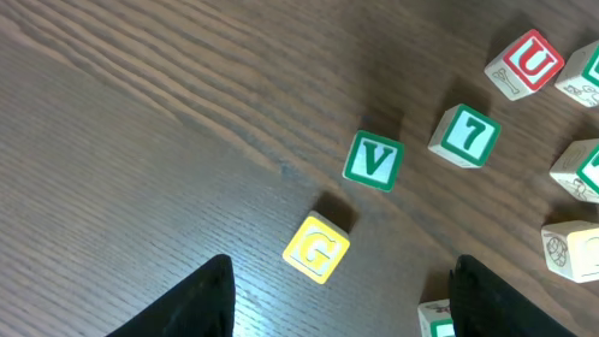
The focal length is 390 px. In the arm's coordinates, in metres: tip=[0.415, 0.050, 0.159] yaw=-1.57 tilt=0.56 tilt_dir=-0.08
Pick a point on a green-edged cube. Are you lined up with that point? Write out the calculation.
Green-edged cube: pixel (375, 157)
Where the gripper would land: (325, 221)
Error right in the picture ≈ 0.029 m
Error up in the picture ≈ 0.038 m
Picture right, in the arm's axes = (cos(yaw), sin(yaw)) = (cos(-1.57), sin(-1.57)) = (0.001, -1.000)
Picture up, in the arm's axes = (-sin(yaw), cos(yaw)) = (1.000, 0.001)
Move = error right * picture right + error up * picture up = 0.029 * (0.001, -1.000) + 0.038 * (1.000, 0.001) = (0.038, -0.029) m
Goal = tip + move = (0.415, 0.050) + (0.038, -0.029) = (0.453, 0.021) m
Distance to move = sqrt(0.038^2 + (-0.029)^2) = 0.048 m
Lined up (within 0.02 m)? 0.048 >= 0.02, so no
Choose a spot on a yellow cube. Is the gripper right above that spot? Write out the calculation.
Yellow cube: pixel (319, 246)
Where the gripper would land: (325, 221)
Error right in the picture ≈ -0.004 m
Error up in the picture ≈ -0.014 m
Picture right, in the arm's axes = (cos(yaw), sin(yaw)) = (cos(-1.57), sin(-1.57)) = (0.001, -1.000)
Picture up, in the arm's axes = (-sin(yaw), cos(yaw)) = (1.000, 0.001)
Move = error right * picture right + error up * picture up = -0.004 * (0.001, -1.000) + (-0.014) * (1.000, 0.001) = (-0.014, 0.004) m
Goal = tip + move = (0.415, 0.050) + (-0.014, 0.004) = (0.401, 0.054) m
Distance to move = sqrt((-0.014)^2 + 0.004^2) = 0.015 m
Lined up (within 0.02 m)? 0.015 < 0.02, so yes
